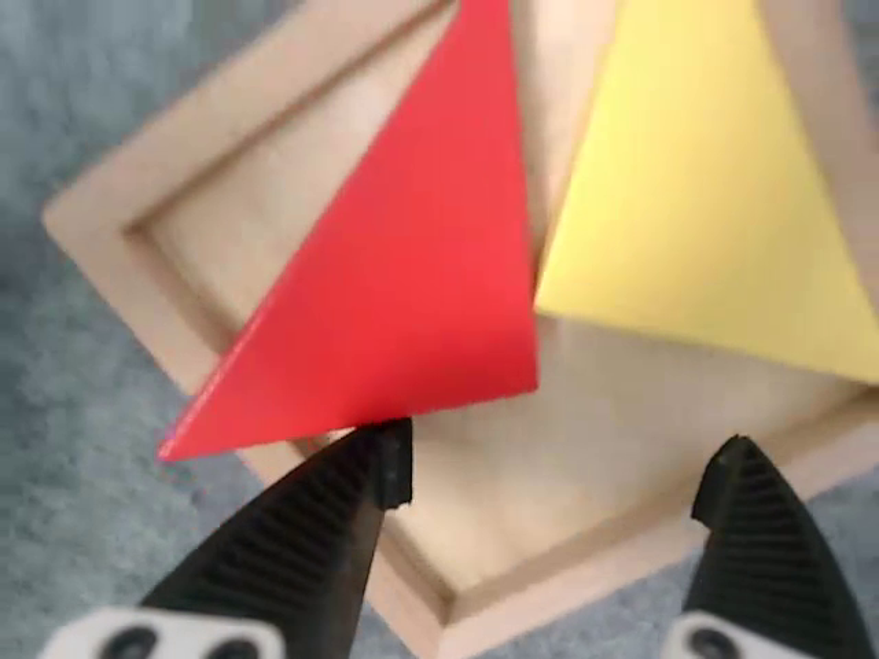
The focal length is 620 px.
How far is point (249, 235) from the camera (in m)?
0.120
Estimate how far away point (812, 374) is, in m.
0.125
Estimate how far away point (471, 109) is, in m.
0.103
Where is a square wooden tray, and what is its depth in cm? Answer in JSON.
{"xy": [114, 254], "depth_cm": 11.8}
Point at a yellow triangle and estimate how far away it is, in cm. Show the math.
Pixel: (701, 205)
Edge pixels: (705, 344), (769, 45)
Apparent size = sqrt((769 - 705)^2 + (344 - 45)^2) = 306 px
Real size: about 5.2 cm
Depth = focal length * real size / apparent size = 620 * 5.2 / 306 = 10.5 cm
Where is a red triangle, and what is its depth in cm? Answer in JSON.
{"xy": [397, 301], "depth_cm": 11.4}
